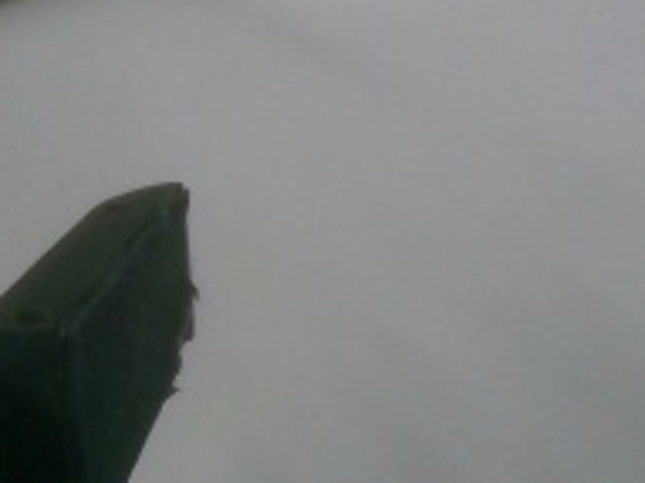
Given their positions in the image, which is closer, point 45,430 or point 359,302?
point 45,430

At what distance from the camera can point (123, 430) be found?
0.259ft

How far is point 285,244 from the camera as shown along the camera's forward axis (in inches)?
9.79

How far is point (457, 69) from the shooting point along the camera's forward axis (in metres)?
0.308

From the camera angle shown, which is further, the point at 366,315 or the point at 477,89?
the point at 477,89

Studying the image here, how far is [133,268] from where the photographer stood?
81mm

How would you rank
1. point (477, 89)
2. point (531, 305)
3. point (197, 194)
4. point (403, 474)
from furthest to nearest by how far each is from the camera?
point (477, 89)
point (197, 194)
point (531, 305)
point (403, 474)

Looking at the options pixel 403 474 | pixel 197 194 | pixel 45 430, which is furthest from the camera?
pixel 197 194

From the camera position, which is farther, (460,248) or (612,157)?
(612,157)

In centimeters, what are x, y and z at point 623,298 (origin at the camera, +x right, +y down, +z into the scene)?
(9.6, 1.8, 22.9)

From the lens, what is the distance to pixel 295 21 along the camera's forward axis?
1.094ft

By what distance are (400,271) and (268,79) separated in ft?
0.372

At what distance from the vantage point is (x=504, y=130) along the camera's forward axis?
0.925 feet

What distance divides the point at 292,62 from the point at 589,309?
6.43 inches

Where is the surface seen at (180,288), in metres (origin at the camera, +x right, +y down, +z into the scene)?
(-0.017, 0.006, 0.094)

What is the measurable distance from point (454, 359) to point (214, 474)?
74 millimetres

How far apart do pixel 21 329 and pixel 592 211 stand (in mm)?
223

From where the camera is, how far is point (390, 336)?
22.4cm

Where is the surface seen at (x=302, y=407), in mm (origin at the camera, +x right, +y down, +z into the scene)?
(-5, 46, 210)

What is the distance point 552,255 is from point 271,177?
0.103m

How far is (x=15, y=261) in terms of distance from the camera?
0.812 ft

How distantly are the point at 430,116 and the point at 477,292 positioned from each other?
0.086 m

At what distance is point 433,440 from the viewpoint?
202mm
